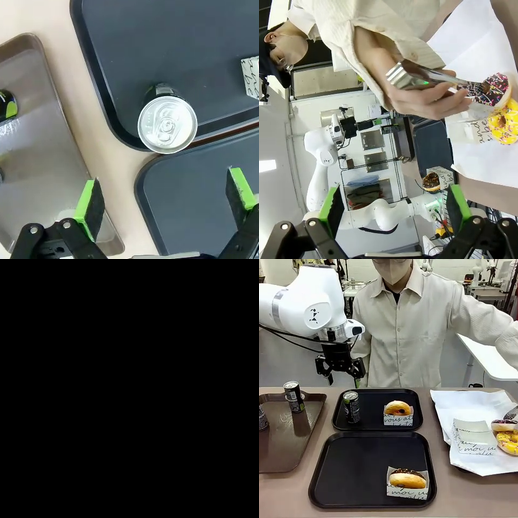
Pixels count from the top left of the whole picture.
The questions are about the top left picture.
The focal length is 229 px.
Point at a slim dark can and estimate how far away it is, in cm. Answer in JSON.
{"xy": [167, 123], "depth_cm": 19.3}
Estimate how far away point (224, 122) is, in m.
0.311
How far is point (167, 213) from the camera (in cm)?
35.1
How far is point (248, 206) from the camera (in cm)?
9.4
